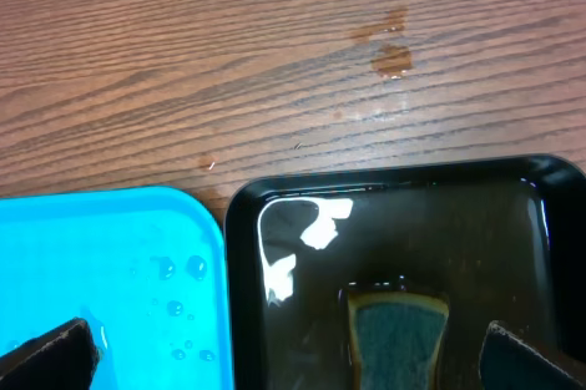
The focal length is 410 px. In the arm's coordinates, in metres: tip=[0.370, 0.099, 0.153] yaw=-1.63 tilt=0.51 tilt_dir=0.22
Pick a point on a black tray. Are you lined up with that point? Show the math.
Black tray: at (570, 221)
Spot straight below the gripper: (326, 265)
Offset right in the image ≈ 0.131 m
Offset up in the image ≈ 0.028 m
Image right, in the arm's axes = (cos(yaw), sin(yaw)) = (cos(-1.63), sin(-1.63)) = (-0.059, -0.998)
Image up, in the arm's axes = (-sin(yaw), cos(yaw)) = (0.998, -0.059)
Move = offset right × image right + offset up × image up = 0.131 × (-0.059, -0.998) + 0.028 × (0.998, -0.059) = (0.020, -0.132) m
Goal = tip + move = (0.370, 0.099) + (0.020, -0.132) = (0.390, -0.033) m
Length of the move = √(0.020² + (-0.132)²) = 0.134 m
Lined up (within 0.02 m)? 0.134 ≥ 0.02, so no
